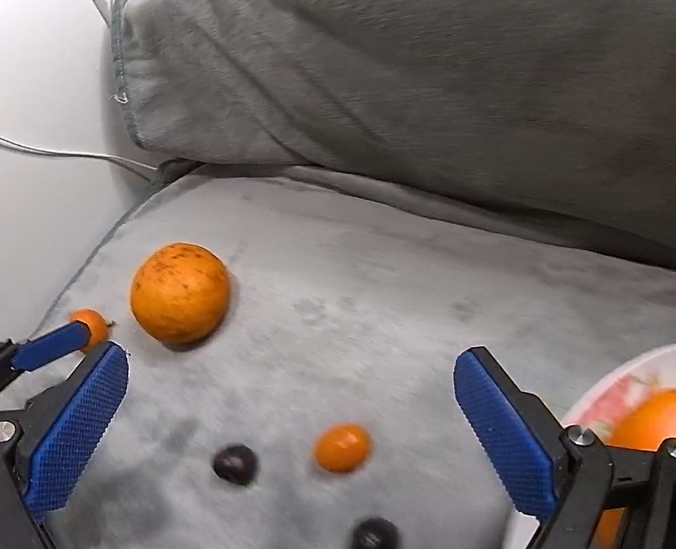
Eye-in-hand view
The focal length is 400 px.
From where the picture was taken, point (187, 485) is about 8.1 inches away.
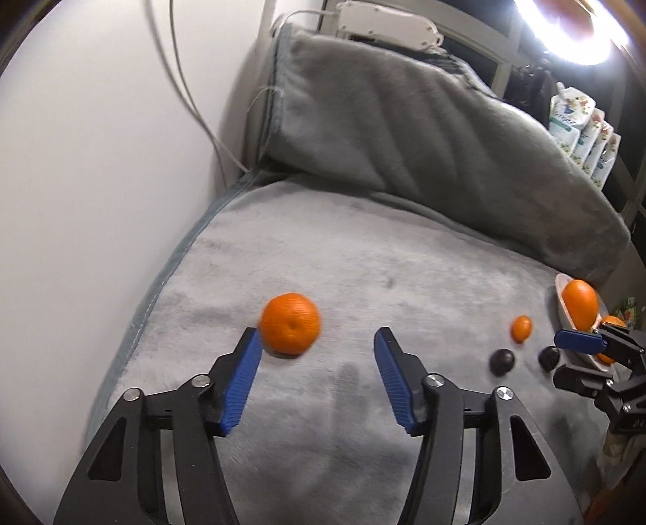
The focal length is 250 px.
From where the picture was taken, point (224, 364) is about 3.4 inches away.
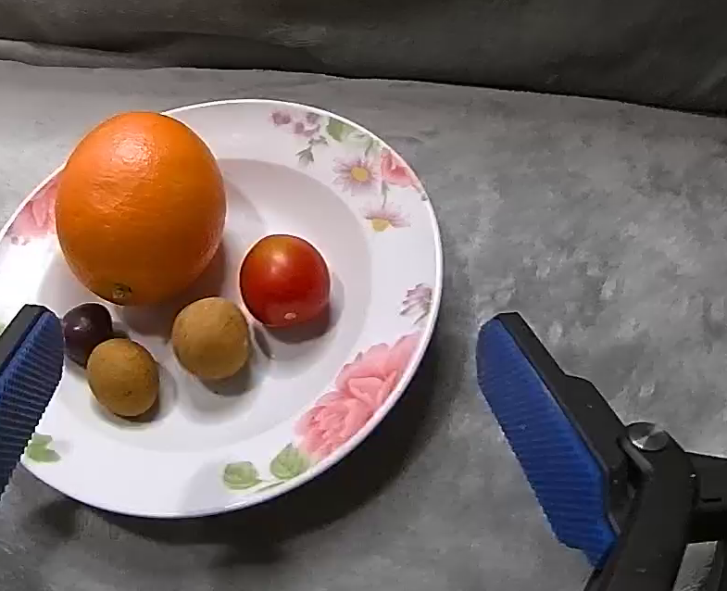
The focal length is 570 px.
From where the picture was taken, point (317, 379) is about 7.3 inches away.
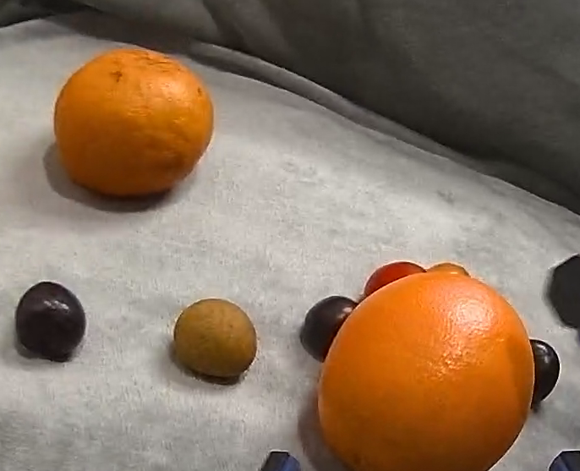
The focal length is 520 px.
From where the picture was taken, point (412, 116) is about 14.3 inches away.
